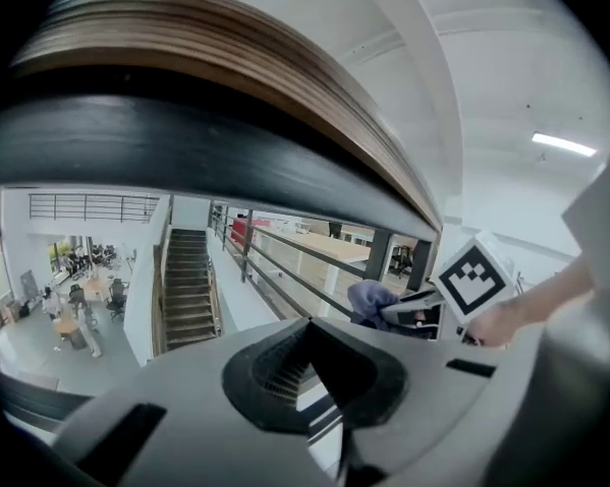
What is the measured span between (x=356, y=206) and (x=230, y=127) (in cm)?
23.0

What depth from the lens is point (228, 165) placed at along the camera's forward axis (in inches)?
7.78

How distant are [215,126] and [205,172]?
82 millimetres

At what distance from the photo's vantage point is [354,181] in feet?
0.649

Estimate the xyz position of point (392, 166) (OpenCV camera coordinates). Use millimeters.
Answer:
(129, -115, 195)

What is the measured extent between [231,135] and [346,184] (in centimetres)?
19.0

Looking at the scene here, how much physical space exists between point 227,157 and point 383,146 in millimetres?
233

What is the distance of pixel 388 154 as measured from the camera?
19.4cm

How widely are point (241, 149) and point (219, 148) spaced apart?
39mm

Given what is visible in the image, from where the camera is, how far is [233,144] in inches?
7.72

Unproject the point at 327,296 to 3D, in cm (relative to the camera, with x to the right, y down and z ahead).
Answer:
(10.9, 26.0, 72.8)

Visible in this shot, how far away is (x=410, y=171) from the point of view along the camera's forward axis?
0.648ft

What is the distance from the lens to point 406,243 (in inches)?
149.07

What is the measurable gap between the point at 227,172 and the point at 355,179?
0.183 meters

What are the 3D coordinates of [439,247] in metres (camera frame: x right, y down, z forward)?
(3.387, 0.111, 3.144)

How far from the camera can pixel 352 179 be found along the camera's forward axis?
0.198 metres

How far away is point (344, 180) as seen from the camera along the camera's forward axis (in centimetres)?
19.7

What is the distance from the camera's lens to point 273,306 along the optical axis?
3.932 ft
